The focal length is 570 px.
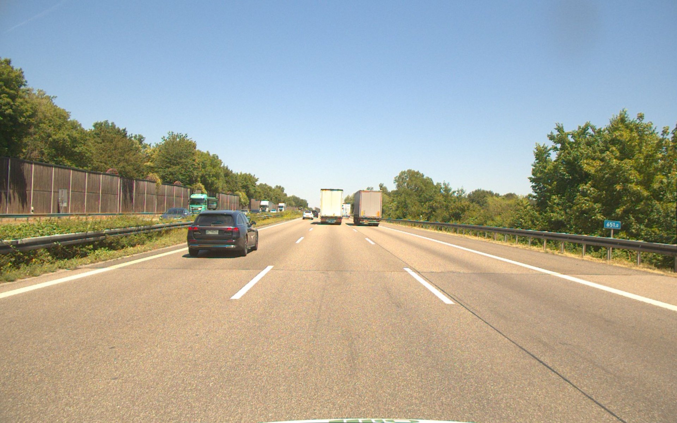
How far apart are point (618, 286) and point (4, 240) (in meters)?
13.3

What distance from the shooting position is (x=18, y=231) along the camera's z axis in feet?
47.3

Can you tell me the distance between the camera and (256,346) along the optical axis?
21.3 ft

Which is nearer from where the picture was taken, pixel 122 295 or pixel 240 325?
pixel 240 325

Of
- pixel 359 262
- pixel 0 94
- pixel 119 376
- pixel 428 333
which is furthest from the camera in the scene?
pixel 0 94

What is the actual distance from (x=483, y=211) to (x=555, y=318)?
4675 centimetres

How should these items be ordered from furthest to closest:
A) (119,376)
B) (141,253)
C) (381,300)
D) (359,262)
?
(141,253), (359,262), (381,300), (119,376)

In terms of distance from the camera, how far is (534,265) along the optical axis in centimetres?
1670

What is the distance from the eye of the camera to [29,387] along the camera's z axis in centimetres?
491

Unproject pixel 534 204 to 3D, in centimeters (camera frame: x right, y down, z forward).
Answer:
(1448, -23, 4331)

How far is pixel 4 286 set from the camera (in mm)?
11474

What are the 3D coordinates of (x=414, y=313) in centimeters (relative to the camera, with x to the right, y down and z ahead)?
(106, 153, 862)

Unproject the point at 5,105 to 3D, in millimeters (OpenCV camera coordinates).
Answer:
(-27535, -7918, 46281)

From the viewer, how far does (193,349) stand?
6.21m

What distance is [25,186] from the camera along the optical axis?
5274 cm

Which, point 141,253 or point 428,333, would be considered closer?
point 428,333

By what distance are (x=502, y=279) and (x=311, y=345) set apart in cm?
774

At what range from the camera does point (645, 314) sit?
8896 millimetres

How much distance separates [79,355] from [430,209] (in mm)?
70127

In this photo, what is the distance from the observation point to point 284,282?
1206 centimetres

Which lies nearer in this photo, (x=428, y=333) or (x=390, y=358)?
(x=390, y=358)

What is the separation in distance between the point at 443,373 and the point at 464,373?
20 centimetres

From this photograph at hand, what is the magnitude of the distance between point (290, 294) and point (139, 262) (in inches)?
293
